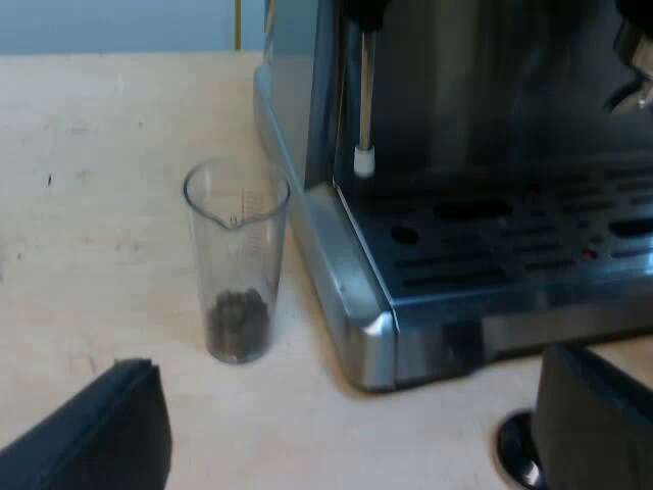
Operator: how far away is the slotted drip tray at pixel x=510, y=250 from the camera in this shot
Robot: 38 centimeters
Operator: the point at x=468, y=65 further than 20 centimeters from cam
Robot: Yes
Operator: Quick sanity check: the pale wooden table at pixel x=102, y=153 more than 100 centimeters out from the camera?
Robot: No
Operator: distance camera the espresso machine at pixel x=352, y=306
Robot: 34 centimeters
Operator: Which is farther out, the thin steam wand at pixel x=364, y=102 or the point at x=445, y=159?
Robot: The point at x=445, y=159
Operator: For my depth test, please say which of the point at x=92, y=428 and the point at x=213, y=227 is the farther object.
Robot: The point at x=213, y=227
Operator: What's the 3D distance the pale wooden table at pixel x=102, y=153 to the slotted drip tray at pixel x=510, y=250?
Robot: 33 centimeters
